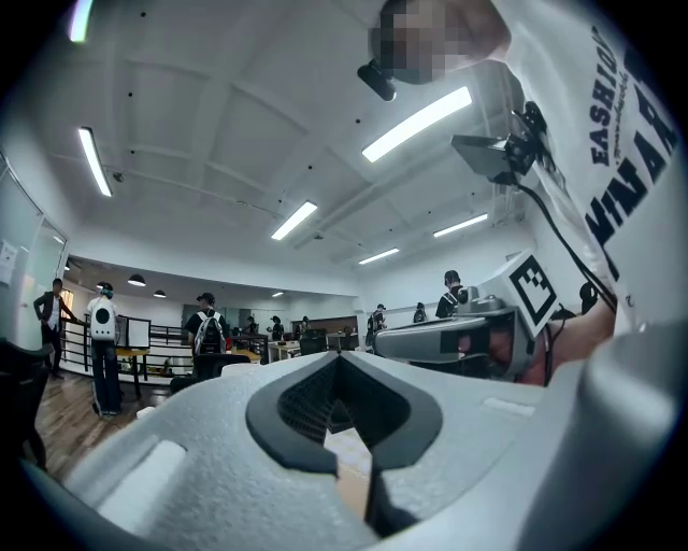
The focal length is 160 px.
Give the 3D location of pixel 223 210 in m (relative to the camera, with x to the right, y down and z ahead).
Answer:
(-2.614, -1.408, 3.055)

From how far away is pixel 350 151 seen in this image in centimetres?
214.9

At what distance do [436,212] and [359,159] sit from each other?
2.275 metres

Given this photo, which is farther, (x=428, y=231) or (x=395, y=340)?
(x=428, y=231)

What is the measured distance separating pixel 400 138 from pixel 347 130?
3.332 ft

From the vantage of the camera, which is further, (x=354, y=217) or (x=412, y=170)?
(x=354, y=217)

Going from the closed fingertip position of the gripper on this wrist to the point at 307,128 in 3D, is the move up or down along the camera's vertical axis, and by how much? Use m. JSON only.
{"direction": "up", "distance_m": 2.056}

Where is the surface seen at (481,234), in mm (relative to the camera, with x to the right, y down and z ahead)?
(3908, -1087, 3621)

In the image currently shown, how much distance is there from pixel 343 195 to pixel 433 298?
3.765 m

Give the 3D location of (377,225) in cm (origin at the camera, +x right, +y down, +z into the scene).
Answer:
(95.0, -120.2, 394.0)

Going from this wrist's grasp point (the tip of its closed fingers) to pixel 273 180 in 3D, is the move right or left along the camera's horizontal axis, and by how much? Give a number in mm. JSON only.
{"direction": "left", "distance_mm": 1210}

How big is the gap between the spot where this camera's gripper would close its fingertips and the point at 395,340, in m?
0.056

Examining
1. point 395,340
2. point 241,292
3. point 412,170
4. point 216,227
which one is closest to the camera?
point 395,340

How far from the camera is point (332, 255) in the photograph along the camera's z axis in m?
5.453

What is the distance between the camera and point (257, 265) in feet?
12.189

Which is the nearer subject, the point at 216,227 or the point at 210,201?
the point at 210,201

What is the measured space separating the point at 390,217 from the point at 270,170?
2.744 m

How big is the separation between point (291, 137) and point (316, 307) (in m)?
5.124

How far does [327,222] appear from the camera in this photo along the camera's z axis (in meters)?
3.575

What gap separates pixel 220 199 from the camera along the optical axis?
2.784 meters

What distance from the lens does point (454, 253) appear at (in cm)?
413.2

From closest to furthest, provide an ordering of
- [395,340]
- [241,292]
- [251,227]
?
[395,340], [251,227], [241,292]

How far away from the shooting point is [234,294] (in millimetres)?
5260

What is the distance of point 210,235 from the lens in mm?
3051

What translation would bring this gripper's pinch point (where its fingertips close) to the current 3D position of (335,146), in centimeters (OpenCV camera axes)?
(-6.8, -195.1, 197.5)

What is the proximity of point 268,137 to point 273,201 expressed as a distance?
53.53 inches

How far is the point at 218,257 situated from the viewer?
3097 mm
